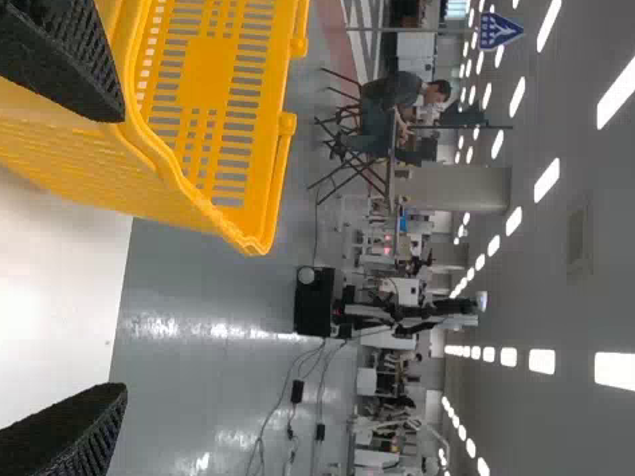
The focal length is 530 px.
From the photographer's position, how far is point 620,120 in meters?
4.480

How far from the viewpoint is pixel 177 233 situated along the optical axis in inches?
91.61

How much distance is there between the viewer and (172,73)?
0.517 m

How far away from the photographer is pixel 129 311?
6.432 feet

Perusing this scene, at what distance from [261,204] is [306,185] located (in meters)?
4.254

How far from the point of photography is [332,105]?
18.445 feet

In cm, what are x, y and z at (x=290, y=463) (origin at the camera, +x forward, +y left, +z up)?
(468.2, 23.8, -202.2)

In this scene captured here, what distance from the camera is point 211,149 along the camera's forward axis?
0.497m

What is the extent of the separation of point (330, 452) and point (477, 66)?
21.473 feet

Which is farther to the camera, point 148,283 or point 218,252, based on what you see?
point 218,252

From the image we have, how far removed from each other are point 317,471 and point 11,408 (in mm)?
6127

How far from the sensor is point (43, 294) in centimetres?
48.0

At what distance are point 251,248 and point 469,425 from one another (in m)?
9.106

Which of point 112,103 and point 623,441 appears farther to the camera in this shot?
point 623,441

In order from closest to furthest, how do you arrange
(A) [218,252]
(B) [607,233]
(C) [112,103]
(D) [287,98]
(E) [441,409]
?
(C) [112,103] → (A) [218,252] → (D) [287,98] → (B) [607,233] → (E) [441,409]

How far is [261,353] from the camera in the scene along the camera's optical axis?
3647 millimetres

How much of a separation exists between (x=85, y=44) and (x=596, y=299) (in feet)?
17.538

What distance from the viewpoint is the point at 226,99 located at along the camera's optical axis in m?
0.507

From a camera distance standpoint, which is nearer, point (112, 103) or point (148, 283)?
point (112, 103)

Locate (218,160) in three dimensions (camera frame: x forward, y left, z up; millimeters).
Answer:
(494, 91, 72)

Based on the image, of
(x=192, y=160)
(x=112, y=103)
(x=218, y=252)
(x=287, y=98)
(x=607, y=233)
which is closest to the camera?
(x=112, y=103)

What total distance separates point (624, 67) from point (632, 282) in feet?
6.170

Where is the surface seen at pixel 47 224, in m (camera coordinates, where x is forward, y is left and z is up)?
(0.478, 0.240, 0.012)
